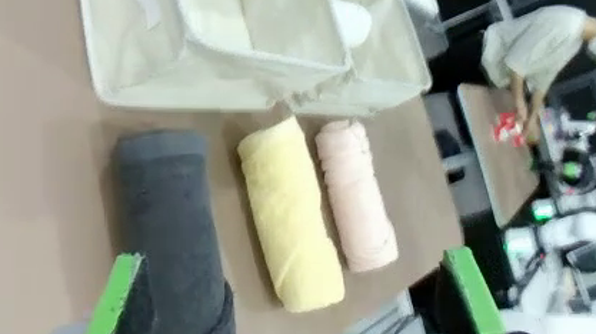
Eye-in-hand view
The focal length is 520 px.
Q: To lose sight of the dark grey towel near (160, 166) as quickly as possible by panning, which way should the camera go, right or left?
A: right
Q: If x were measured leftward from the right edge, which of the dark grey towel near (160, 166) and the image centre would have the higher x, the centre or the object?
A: the object
